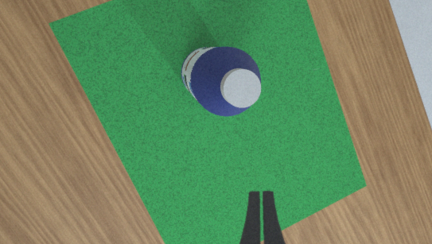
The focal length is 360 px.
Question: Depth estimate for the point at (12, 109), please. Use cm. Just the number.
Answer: 43.4

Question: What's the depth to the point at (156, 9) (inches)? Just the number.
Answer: 17.2

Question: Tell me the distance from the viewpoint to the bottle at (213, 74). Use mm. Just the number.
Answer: 303

